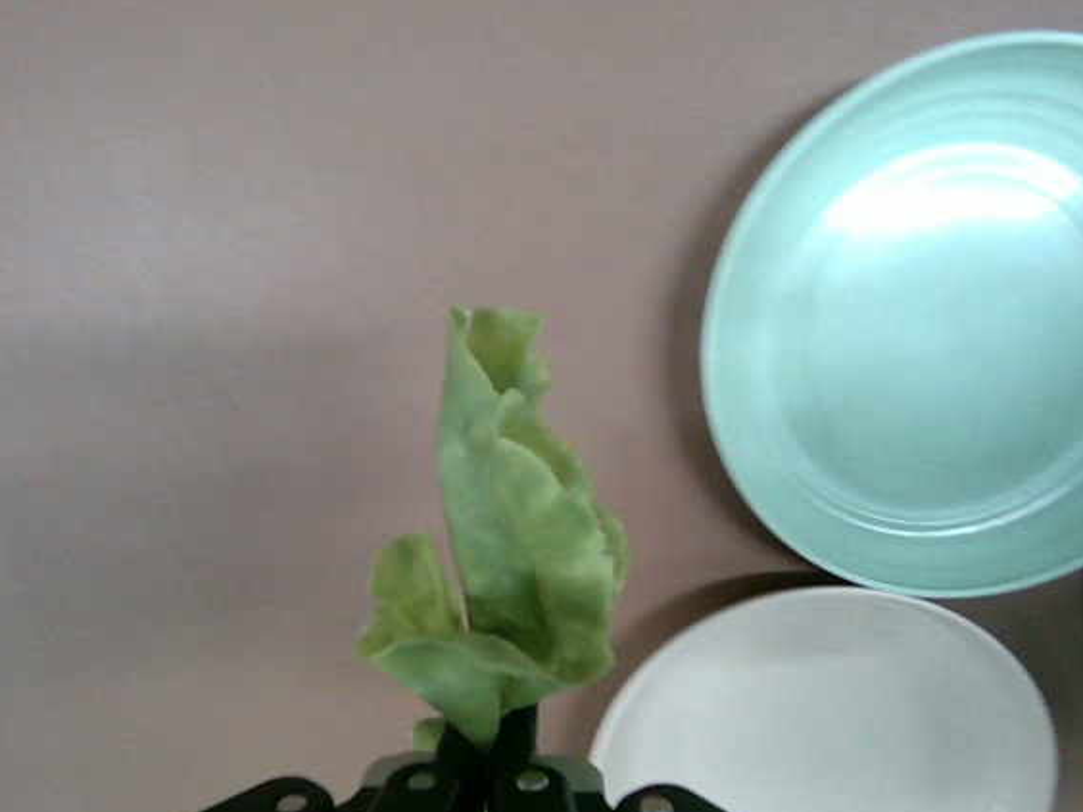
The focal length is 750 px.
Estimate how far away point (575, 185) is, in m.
0.277
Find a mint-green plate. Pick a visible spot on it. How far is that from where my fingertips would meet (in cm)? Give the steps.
Where the fingertips would meet: at (495, 746), depth ≈ 16.4 cm
Mint-green plate: at (926, 327), depth ≈ 28.1 cm
Ahead = object depth - fingertip depth = 28.1 - 16.4 = 11.7 cm
Right of the fingertips ≈ 15.7 cm
Down from the fingertips ≈ -11.5 cm
Straight-line distance = √(ahead² + right² + down²) = √(11.7² + 15.7² + (-11.5)²) = 22.7 cm
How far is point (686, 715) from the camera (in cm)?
33.3
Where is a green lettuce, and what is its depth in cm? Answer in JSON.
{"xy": [542, 553], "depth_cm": 12.4}
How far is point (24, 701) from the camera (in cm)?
34.9
